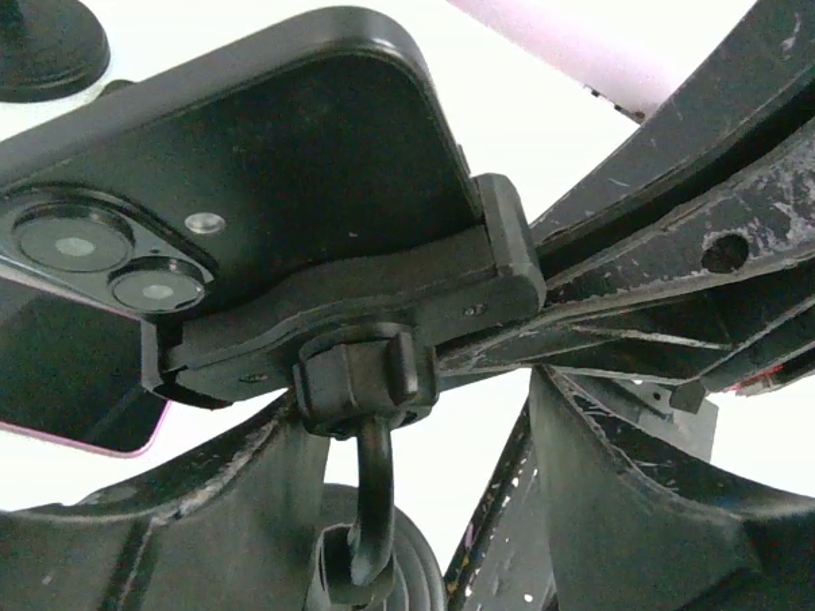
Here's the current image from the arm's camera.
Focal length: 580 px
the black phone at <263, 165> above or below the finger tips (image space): Above.
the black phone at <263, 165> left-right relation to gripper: Left.
